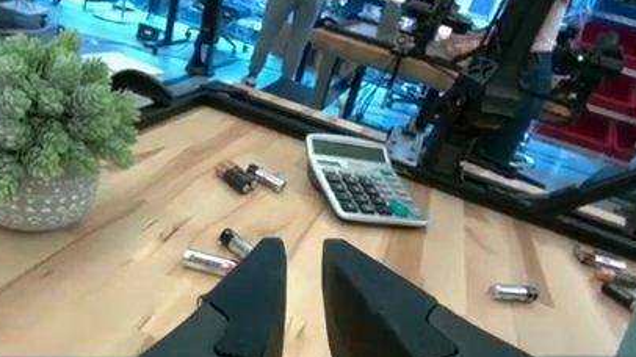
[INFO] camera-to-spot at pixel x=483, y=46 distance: 27.1 inches.
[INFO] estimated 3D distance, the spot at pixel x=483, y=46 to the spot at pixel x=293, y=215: 13.9 inches.
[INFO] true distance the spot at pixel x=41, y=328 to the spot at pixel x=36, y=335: 0.3 inches.
